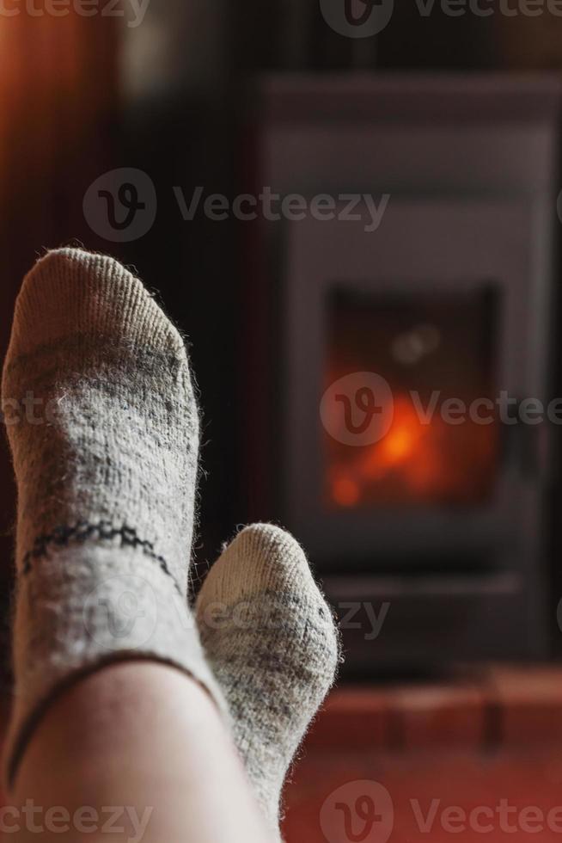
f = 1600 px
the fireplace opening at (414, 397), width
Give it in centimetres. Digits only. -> 25.5
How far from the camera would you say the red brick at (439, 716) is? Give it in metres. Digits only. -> 2.283
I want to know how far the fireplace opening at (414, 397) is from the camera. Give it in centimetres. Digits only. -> 238.2
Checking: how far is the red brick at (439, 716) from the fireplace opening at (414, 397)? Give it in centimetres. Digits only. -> 46.7
